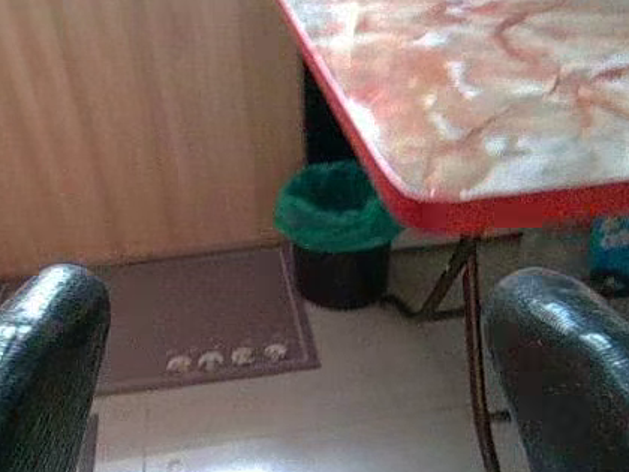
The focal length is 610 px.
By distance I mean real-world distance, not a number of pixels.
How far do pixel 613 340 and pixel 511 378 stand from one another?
0.02 m

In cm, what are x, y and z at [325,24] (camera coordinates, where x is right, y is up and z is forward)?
(0.8, 18.0, 53.8)

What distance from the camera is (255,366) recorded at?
1.18 meters

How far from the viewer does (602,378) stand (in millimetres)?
73

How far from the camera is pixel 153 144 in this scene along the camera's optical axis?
1341 millimetres

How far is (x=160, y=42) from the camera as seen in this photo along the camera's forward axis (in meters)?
1.23

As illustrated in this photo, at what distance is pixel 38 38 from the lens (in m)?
1.19

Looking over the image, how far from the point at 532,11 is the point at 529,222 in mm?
325

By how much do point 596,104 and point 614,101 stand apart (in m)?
0.01

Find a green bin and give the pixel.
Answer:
[337,216]

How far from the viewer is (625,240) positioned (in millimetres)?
1289

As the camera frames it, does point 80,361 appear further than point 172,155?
No

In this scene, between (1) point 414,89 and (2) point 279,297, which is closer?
(1) point 414,89

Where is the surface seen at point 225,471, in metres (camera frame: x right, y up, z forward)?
(-0.147, -0.386, 0.975)

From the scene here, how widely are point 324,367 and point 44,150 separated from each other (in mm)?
765

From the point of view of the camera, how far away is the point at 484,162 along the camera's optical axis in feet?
0.95

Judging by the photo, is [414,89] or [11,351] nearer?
[11,351]

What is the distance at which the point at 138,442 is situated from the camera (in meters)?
1.02
